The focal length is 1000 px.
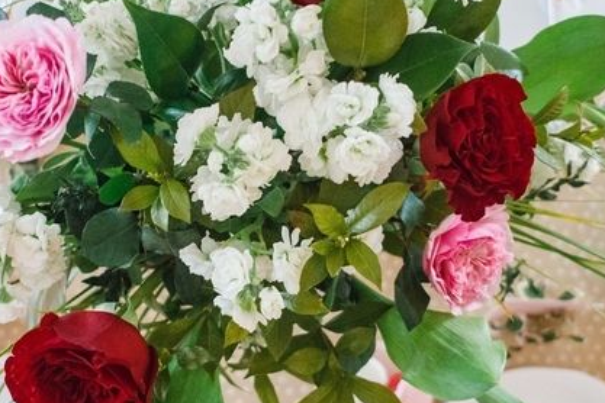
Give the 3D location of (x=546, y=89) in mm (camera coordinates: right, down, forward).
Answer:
(152, -70, 630)

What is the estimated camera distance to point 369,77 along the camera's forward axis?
54 centimetres

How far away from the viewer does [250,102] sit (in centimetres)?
51

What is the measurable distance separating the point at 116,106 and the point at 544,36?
27cm

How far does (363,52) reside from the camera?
511 mm

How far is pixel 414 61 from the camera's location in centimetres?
53

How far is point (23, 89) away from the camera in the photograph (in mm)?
466

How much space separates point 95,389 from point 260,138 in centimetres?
15

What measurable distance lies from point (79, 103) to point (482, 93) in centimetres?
22

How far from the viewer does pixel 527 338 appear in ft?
3.11

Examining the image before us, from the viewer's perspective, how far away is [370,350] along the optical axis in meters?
0.60

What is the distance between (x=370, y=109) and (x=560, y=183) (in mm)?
260

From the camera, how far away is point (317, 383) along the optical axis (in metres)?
0.61

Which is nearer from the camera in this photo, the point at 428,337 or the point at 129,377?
the point at 129,377

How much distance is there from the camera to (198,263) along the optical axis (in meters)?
0.53

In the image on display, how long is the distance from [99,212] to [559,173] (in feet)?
0.95

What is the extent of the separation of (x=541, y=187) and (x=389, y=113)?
201 mm

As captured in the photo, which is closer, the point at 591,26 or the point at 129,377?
the point at 129,377

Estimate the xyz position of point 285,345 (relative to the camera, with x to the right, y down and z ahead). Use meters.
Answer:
(-0.01, 0.08, 0.57)

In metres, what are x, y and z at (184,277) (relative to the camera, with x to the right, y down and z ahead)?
(-0.07, 0.04, 0.57)
